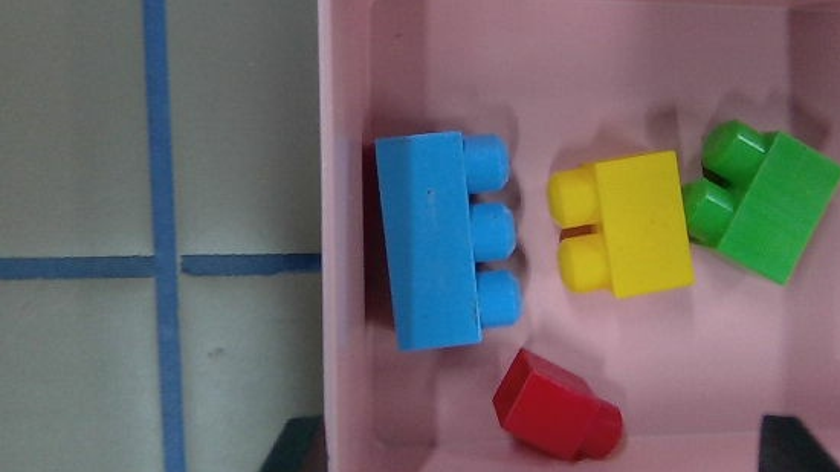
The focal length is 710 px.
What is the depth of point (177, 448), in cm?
33.9
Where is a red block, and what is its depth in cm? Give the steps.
Location: (547, 407)
Edges: (501, 382), (616, 444)
Span in pixels = √((616 - 501)² + (444 - 382)²) = 131 px
Real span ≈ 6.2 cm
Depth = focal length × real span / span in pixels = 710 × 6.2 / 131 = 33.6 cm
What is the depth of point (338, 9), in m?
0.25
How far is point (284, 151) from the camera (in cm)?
33.6
